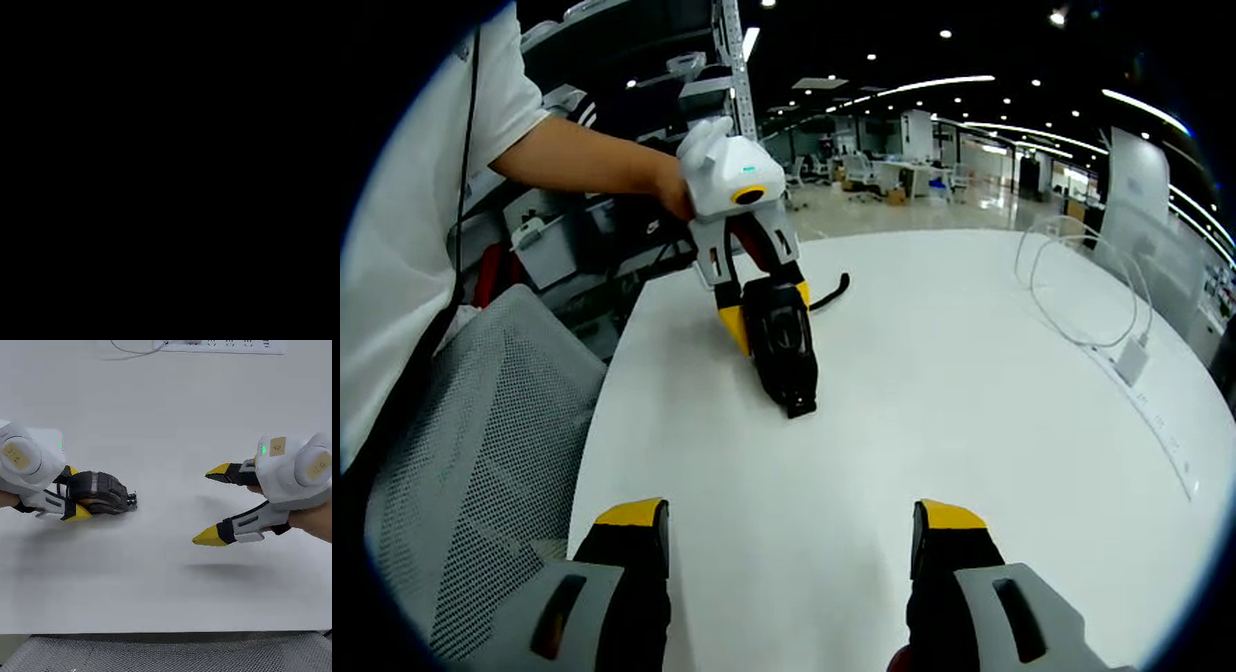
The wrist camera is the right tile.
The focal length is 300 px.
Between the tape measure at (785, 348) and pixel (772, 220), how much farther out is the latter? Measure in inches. 1.4 inches
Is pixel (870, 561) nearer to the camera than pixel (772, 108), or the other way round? Pixel (870, 561)
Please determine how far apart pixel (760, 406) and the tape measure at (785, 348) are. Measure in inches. 2.2 inches
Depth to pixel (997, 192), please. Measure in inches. 142.7 inches
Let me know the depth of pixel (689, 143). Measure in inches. 6.6 inches
